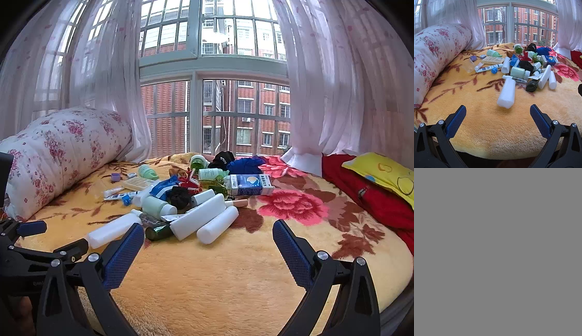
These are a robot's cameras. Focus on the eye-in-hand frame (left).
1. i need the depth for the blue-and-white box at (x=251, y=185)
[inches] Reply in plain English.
The blue-and-white box at (x=251, y=185) is at a depth of 16.1 in.
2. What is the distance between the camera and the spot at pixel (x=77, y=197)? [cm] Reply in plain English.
From the lens, the spot at pixel (x=77, y=197) is about 35.2 cm away.
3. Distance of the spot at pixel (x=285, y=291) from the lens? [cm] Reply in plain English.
The spot at pixel (x=285, y=291) has a depth from the camera of 13.5 cm.
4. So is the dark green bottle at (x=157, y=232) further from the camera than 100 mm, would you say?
yes
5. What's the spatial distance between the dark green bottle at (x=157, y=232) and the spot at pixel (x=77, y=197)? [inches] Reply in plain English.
The distance separating the dark green bottle at (x=157, y=232) and the spot at pixel (x=77, y=197) is roughly 13.2 in.
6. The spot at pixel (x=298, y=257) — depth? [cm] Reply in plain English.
The spot at pixel (x=298, y=257) lies at roughly 7.1 cm from the camera.
